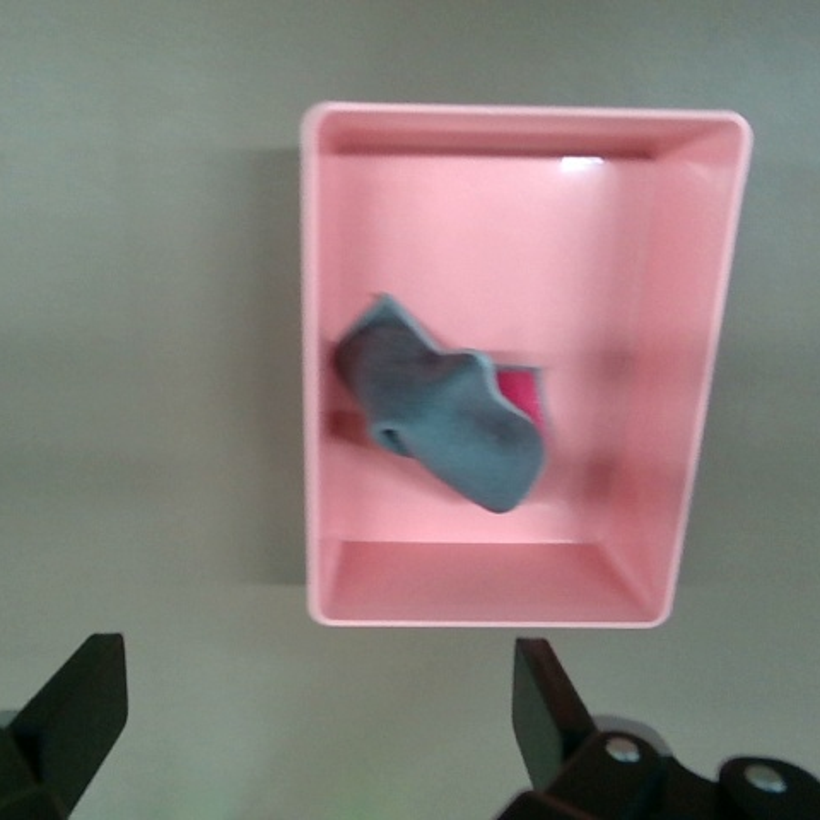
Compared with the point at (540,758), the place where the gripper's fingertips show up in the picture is higher.
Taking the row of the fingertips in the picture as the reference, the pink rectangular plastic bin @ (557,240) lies above it.
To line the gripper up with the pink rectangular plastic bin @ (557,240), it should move 14.7 centimeters to the right and 14.6 centimeters up.
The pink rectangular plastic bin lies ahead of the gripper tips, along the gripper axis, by 32.2 centimeters.
